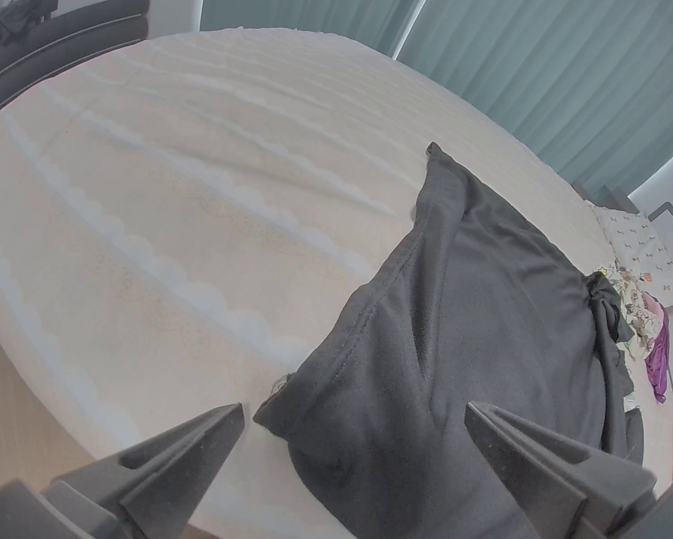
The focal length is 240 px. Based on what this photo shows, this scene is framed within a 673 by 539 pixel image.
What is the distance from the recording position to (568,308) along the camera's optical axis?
0.770 feet

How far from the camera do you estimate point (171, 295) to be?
11.7 centimetres

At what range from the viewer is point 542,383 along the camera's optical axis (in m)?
0.15

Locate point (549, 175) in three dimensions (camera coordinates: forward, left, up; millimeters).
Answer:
(789, -908, 429)

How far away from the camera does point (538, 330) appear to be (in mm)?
189

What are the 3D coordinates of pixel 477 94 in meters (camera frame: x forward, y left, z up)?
(1.118, -0.802, 1.049)

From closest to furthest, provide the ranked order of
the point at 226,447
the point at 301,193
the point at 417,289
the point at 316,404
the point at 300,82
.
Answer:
the point at 226,447, the point at 316,404, the point at 417,289, the point at 301,193, the point at 300,82

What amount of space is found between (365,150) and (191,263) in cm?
22.3

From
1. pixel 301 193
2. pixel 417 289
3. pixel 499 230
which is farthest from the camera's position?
pixel 499 230

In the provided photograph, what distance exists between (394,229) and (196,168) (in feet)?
0.55

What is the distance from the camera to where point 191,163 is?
0.567 feet

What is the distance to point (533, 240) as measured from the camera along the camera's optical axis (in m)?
0.29

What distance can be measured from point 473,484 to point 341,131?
13.89 inches

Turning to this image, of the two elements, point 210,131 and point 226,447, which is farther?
point 210,131

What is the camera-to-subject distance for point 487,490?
0.308 feet

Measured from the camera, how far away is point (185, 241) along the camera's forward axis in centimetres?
13.6

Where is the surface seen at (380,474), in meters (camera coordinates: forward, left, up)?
(0.090, -0.020, -0.097)

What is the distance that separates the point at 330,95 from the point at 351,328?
14.67 inches

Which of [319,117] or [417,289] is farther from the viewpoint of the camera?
[319,117]

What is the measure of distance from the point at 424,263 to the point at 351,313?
81mm

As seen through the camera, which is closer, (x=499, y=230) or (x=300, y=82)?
(x=499, y=230)

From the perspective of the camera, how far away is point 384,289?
15.6 centimetres

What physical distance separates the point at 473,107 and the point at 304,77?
0.94m
